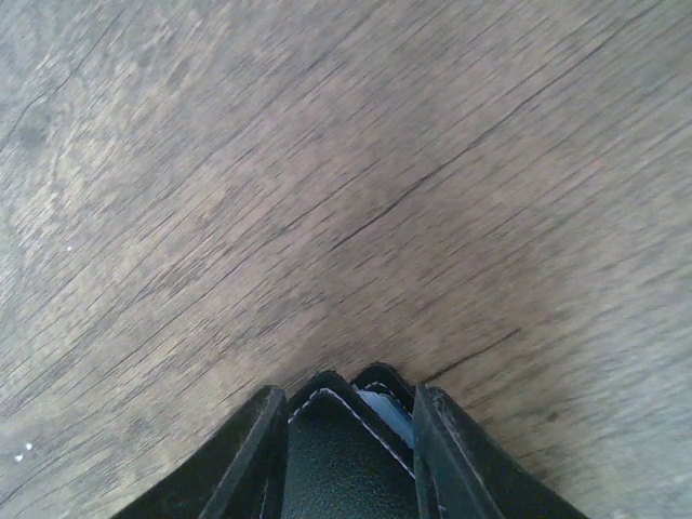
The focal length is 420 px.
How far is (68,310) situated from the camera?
154 millimetres

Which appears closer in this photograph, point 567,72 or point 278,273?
point 567,72

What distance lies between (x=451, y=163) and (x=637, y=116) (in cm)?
3.9

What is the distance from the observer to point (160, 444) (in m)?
0.140

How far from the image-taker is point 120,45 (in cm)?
14.0

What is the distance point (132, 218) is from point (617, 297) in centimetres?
14.1

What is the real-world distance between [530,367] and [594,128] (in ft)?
0.181

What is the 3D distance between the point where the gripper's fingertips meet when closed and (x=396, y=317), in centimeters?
2.7

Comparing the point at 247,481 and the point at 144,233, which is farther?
the point at 144,233

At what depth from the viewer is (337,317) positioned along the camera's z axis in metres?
0.115

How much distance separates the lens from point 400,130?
107 mm

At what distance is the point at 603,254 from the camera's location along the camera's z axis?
0.300ft

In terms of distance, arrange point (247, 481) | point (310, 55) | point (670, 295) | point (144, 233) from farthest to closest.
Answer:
point (144, 233) > point (310, 55) > point (670, 295) > point (247, 481)

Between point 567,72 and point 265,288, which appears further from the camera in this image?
point 265,288

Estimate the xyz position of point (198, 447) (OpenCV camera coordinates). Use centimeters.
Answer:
(-4.6, 6.0, 13.4)

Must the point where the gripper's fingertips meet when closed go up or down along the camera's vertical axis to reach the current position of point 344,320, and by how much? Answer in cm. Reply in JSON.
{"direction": "up", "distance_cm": 1.8}

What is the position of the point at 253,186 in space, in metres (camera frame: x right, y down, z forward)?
(-0.026, -0.021, 0.123)

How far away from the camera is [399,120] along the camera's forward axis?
0.350 ft

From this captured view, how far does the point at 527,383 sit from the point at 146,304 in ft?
0.384

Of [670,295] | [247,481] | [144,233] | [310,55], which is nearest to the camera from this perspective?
[247,481]

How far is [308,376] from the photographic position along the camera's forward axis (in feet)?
0.389

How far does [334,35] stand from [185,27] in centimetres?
5.1

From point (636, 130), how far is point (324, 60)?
0.076 meters

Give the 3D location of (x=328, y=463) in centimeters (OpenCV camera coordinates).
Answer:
(-0.4, 5.2, 10.8)

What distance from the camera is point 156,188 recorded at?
0.448ft

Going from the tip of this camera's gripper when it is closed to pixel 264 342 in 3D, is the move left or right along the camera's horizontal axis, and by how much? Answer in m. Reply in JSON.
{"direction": "left", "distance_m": 0.025}

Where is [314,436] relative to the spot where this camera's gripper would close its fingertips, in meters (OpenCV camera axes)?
(-0.009, 0.012, 0.014)
